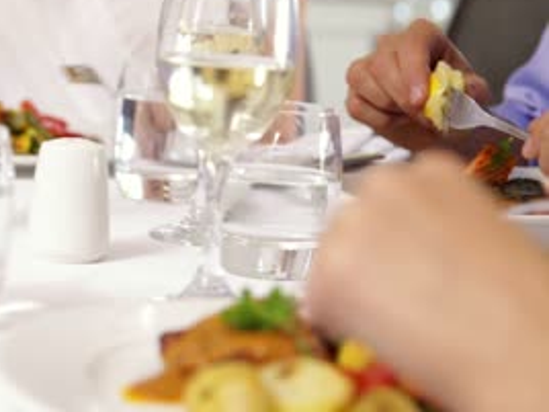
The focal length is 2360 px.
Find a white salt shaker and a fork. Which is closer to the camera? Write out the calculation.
White salt shaker: pixel (70, 201), depth: about 149.8 cm
Fork: pixel (476, 117), depth: about 173.1 cm
Depths: 149.8 < 173.1
Closer to the camera: white salt shaker
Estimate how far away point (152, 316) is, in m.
1.269
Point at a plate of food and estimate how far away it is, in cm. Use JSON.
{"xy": [15, 121], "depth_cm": 190.6}
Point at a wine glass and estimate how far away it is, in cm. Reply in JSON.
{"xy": [226, 70], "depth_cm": 135.5}
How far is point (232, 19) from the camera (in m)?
1.379
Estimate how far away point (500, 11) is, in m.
2.354
